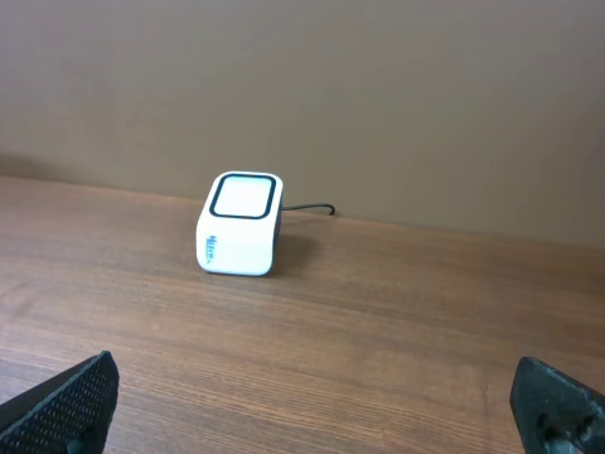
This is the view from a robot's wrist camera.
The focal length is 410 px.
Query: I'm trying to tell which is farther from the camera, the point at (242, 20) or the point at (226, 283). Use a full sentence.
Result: Out of the point at (242, 20) and the point at (226, 283), the one further from the camera is the point at (242, 20).
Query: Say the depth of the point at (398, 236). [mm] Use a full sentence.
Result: In camera coordinates, the point at (398, 236) has a depth of 584 millimetres.
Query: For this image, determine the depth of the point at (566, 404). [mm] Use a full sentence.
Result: The point at (566, 404) lies at roughly 74 millimetres from the camera.
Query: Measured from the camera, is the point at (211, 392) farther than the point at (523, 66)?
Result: No.
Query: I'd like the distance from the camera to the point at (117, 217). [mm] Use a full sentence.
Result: The point at (117, 217) appears at a camera distance of 619 millimetres.
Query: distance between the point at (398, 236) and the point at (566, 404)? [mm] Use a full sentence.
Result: The estimated distance from the point at (566, 404) to the point at (398, 236) is 519 millimetres.
